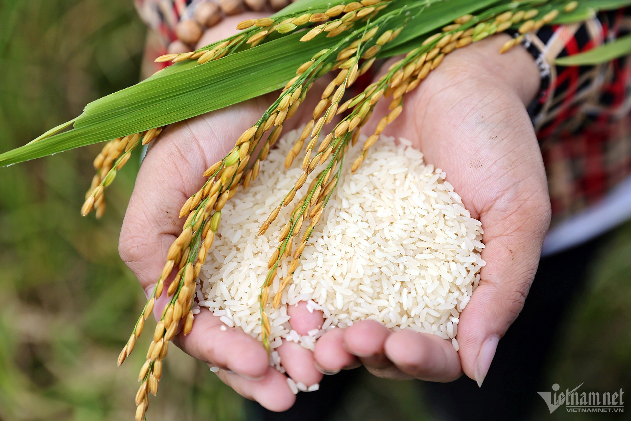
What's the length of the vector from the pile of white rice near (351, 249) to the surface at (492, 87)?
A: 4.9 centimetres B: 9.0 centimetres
B
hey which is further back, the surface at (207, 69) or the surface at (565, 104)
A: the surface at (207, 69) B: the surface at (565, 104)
B
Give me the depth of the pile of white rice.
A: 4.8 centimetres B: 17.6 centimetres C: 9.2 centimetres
B
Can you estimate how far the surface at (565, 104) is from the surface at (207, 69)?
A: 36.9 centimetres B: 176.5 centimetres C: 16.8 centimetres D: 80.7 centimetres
C
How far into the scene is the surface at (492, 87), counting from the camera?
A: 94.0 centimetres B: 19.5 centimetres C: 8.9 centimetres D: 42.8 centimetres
B
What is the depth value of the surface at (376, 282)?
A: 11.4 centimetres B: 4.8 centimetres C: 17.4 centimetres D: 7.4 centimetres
C
